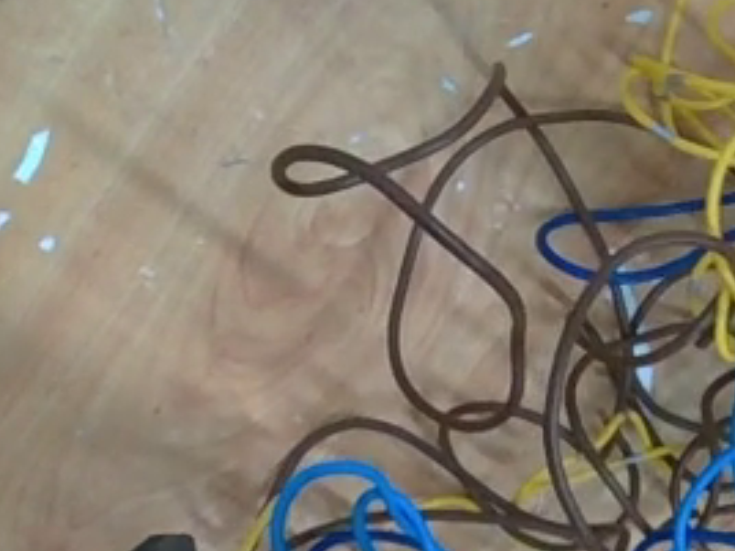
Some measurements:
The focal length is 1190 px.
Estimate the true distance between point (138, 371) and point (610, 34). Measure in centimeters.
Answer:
I get 9.5 cm.
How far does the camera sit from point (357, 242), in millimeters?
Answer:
198 mm, roughly.
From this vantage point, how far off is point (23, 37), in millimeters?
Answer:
About 180 mm from the camera.
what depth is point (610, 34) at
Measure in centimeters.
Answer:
20.1 cm or so.
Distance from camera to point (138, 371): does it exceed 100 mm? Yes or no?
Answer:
yes
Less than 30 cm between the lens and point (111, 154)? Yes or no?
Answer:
yes
